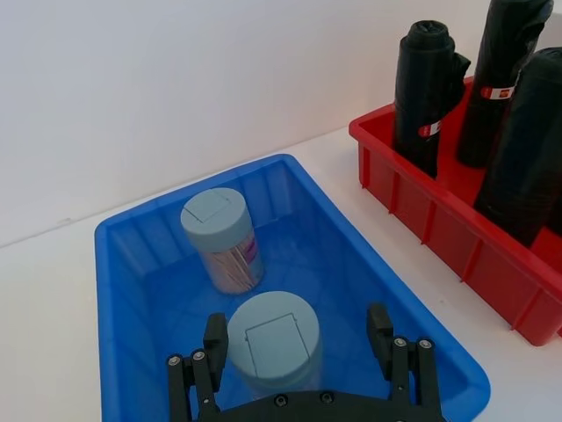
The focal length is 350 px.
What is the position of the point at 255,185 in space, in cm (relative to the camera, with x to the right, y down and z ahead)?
(-2.4, -1.9, 31.1)

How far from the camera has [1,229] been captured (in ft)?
1.182

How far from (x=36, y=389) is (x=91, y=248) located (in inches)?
5.42

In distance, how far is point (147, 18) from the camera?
303 mm

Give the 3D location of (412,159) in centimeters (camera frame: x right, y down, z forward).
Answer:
(11.1, -4.0, 29.5)

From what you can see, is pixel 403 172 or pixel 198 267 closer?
pixel 403 172

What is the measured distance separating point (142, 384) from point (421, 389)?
157 millimetres

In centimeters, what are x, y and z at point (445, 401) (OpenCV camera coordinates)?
(7.3, 8.7, 15.3)

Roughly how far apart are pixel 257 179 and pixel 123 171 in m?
0.169

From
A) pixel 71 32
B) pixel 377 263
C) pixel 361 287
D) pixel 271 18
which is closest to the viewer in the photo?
pixel 377 263

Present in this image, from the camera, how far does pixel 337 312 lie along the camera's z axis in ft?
0.860

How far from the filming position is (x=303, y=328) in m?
0.170

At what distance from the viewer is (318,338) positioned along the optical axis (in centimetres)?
16.6

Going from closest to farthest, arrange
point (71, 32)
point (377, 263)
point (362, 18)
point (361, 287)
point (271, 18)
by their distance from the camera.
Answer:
point (377, 263) → point (361, 287) → point (71, 32) → point (271, 18) → point (362, 18)

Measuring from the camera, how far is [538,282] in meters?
0.193

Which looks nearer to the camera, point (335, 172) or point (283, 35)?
point (283, 35)

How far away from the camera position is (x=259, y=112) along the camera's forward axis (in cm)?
40.3

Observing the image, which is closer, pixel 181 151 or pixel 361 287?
pixel 361 287

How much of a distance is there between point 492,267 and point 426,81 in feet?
0.452

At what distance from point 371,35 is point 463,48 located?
15.5 cm

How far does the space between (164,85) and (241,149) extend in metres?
0.116

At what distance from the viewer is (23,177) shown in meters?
0.340

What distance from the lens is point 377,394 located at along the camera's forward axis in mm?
218
